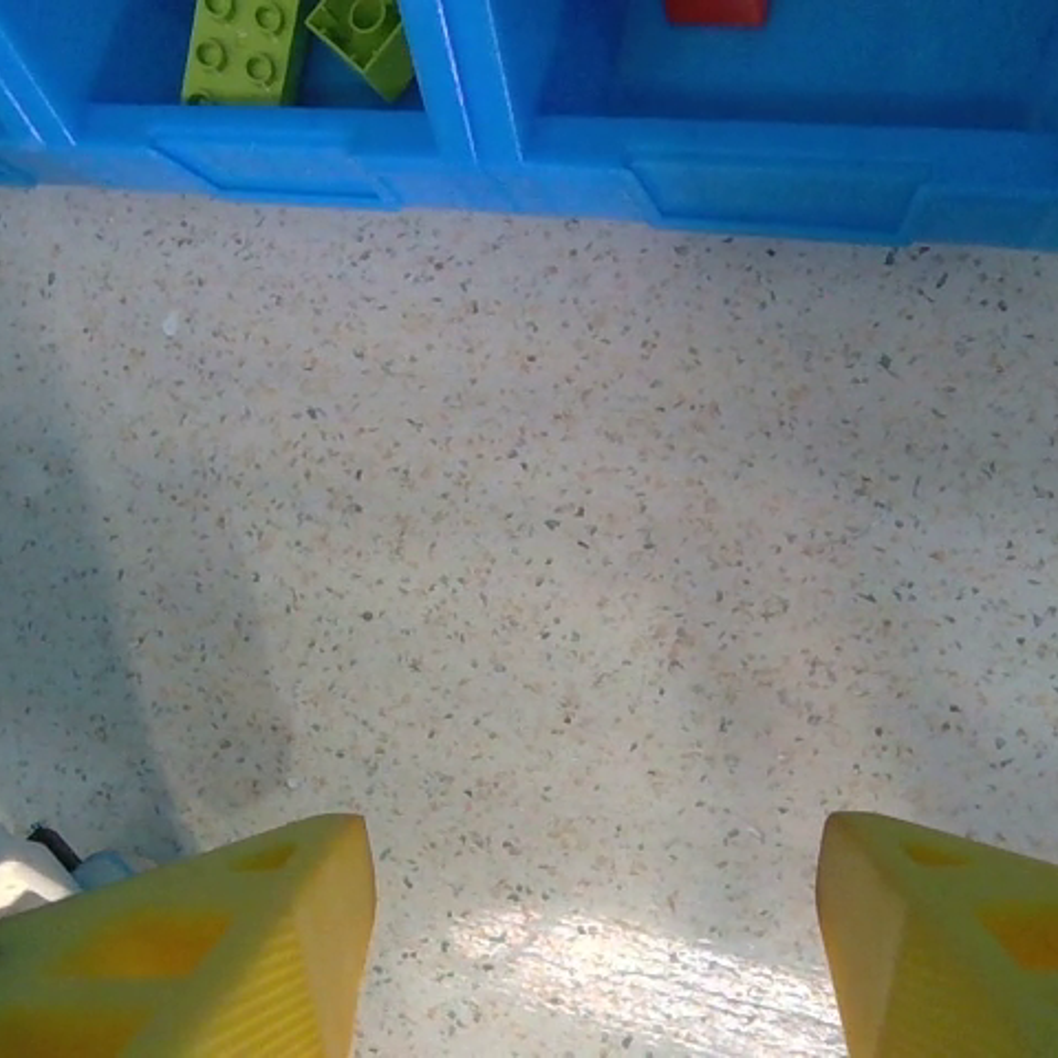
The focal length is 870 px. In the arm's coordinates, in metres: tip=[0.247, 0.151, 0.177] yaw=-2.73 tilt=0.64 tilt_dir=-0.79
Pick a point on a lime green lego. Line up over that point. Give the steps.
Lime green lego: at (247, 42)
Spot straight below the gripper: (741, 726)
Gap right in the image ~ -0.150 m
Gap up in the image ~ 0.222 m
Image right, in the arm's axes = (cos(yaw), sin(yaw)) = (cos(-2.73), sin(-2.73)) = (-0.916, -0.400)
Image up, in the arm's axes = (-sin(yaw), cos(yaw)) = (0.400, -0.916)
Move = gap right * image right + gap up * image up = -0.150 * (-0.916, -0.400) + 0.222 * (0.400, -0.916) = (0.226, -0.143) m
Goal = tip + move = (0.247, 0.151) + (0.226, -0.143) = (0.473, 0.008) m
Length of the move = sqrt(0.226**2 + (-0.143)**2) = 0.267 m
Lined up before the move (within 0.02 m)? 0.267 >= 0.02, so no
